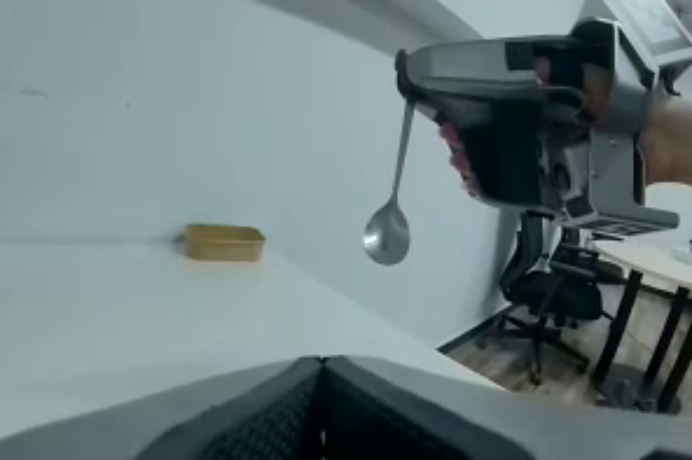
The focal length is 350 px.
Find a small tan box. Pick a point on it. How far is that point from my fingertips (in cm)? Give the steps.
Where the fingertips would meet: at (340, 348), depth: about 11.0 cm
Small tan box: at (230, 246), depth: about 70.8 cm
Ahead = object depth - fingertip depth = 70.8 - 11.0 = 59.8 cm
Right of the fingertips: about -18.6 cm
Down from the fingertips: about 7.1 cm
Total distance = sqrt(ahead^2 + right^2 + down^2) = sqrt(59.8^2 + (-18.6)^2 + 7.1^2) = 63.0 cm
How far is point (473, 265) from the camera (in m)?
1.795
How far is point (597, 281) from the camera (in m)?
1.902
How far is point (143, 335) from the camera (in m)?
0.411
